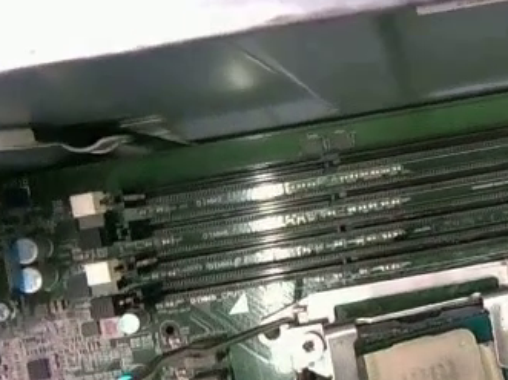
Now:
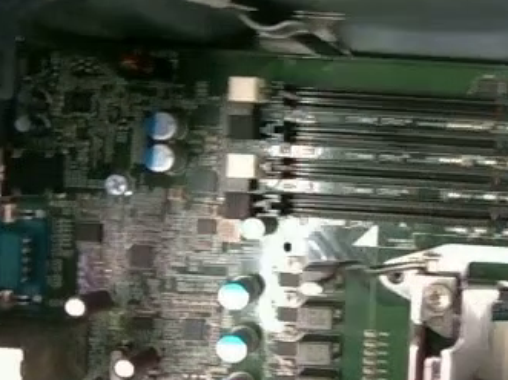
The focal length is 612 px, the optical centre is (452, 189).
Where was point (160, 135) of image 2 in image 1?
[26, 260]
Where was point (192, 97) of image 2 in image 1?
[51, 216]
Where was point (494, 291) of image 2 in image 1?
[353, 330]
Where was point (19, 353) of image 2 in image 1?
out of view
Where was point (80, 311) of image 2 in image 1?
out of view
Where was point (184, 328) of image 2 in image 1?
out of view
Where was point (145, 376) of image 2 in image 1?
out of view
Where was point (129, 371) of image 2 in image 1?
out of view
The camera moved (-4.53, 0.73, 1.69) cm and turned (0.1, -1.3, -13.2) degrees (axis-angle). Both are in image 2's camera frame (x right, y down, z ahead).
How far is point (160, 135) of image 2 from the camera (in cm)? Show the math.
Same point in image 1: (26, 260)
Lens distortion: too large to triangulate
Estimated depth ≈ 16.8 cm
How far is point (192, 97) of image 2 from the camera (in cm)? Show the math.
Same point in image 1: (51, 216)
Lens distortion: too large to triangulate
Estimated depth ≈ 17.6 cm
